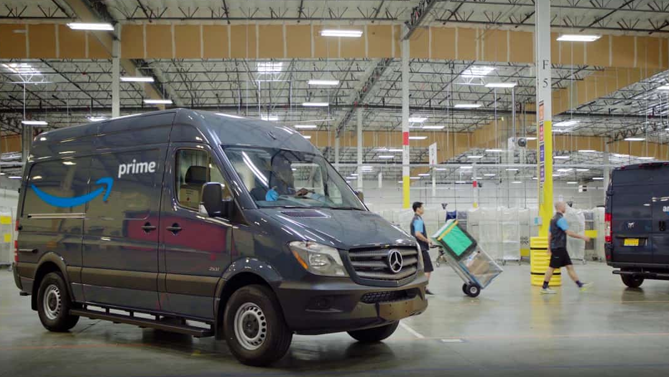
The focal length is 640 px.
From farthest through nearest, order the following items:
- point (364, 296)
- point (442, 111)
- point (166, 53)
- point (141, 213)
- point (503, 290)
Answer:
point (442, 111)
point (166, 53)
point (503, 290)
point (141, 213)
point (364, 296)

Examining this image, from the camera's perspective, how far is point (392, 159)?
168 feet

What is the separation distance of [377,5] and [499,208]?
26.6 feet

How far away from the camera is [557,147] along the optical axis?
3842cm

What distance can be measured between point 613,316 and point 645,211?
3532 mm

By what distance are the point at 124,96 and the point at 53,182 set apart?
88.0 ft

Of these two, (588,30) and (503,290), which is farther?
(588,30)

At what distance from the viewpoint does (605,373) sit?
17.8 ft

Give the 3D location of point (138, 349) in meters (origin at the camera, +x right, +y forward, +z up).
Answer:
(-2.03, 6.69, -1.67)

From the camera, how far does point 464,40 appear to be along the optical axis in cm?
2256

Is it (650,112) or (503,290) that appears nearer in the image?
(503,290)

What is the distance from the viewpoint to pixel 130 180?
6.92m

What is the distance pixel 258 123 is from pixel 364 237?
1.94 m

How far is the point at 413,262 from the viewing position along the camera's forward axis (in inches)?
244

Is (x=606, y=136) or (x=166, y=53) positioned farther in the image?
(x=606, y=136)

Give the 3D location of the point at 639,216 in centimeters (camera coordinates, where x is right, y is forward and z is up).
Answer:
(559, 1168, -52)

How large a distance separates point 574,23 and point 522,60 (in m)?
2.60

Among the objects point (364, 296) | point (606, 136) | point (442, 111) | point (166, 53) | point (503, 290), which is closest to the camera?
point (364, 296)

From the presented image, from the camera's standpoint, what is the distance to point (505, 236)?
2122cm

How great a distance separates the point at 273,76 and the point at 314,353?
24.1 meters

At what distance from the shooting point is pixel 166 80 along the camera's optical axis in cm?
3021

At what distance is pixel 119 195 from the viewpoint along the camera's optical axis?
700 centimetres

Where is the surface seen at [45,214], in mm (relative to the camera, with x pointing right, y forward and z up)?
(-3520, 7883, -321)
